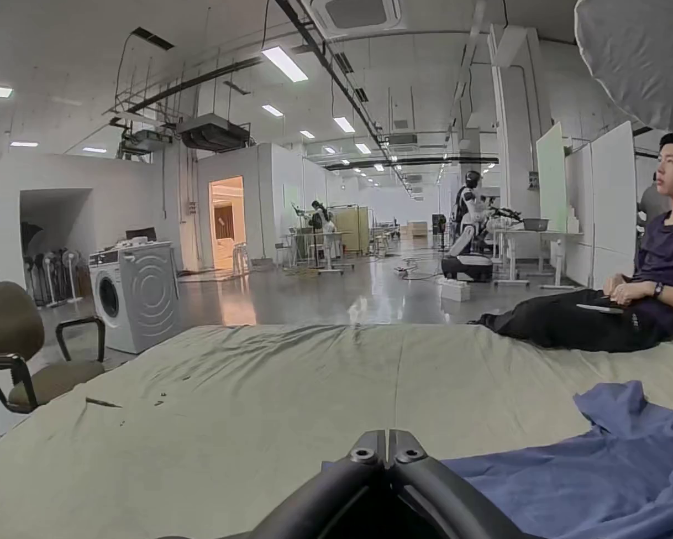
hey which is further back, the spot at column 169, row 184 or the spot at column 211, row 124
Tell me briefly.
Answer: the spot at column 169, row 184
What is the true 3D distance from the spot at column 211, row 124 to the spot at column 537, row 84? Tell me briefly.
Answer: approx 6.71 meters
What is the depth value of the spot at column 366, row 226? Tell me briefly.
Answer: About 7.06 meters from the camera.
